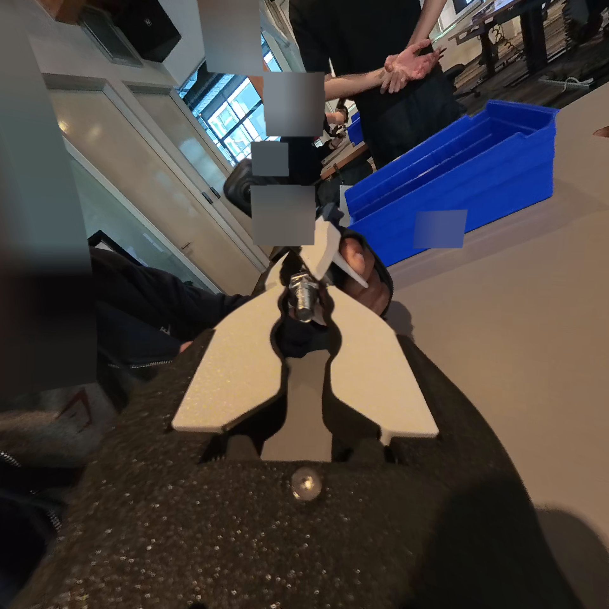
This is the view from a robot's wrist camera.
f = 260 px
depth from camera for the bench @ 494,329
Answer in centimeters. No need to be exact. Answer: Roughly 25 centimeters.
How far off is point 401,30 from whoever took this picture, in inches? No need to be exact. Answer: It's 34 inches away.
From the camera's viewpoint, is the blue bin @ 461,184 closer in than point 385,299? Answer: No
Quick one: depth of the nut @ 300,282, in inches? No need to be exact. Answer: Close to 6 inches.
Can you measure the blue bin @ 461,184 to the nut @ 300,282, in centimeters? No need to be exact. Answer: Somewhere around 31 centimeters.
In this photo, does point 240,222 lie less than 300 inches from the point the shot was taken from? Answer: Yes
